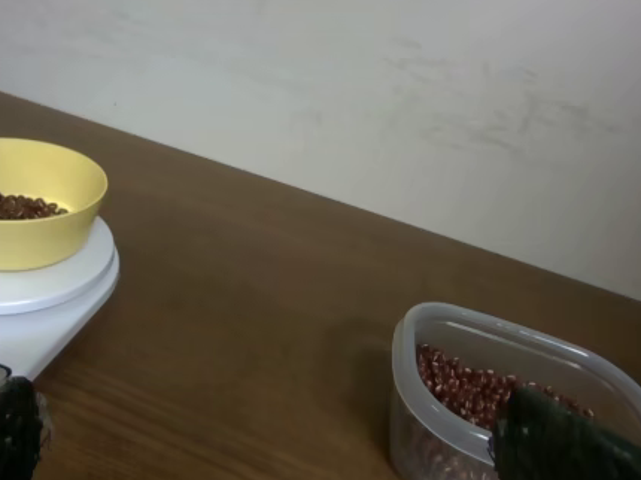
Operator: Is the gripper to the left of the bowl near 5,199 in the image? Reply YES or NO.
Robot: NO
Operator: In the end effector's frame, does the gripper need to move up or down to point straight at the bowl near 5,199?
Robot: down
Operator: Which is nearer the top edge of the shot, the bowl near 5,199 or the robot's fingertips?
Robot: the bowl near 5,199
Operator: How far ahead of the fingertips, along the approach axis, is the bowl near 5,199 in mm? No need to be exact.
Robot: around 261 mm
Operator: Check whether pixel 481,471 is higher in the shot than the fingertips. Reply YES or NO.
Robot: NO
